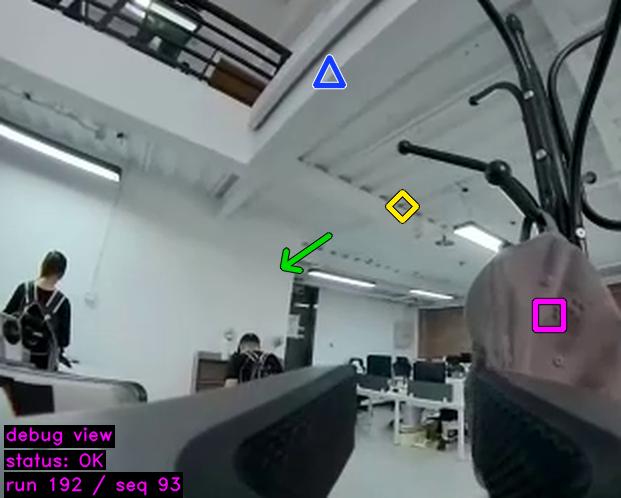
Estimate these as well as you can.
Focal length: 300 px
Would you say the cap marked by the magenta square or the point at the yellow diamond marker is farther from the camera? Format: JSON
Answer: {"answer": "point at the yellow diamond marker"}
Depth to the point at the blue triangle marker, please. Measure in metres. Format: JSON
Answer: {"answer_m": 1.29}
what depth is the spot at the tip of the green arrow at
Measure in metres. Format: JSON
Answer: {"answer_m": 3.43}
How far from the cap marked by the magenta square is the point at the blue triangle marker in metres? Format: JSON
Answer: {"answer_m": 1.43}
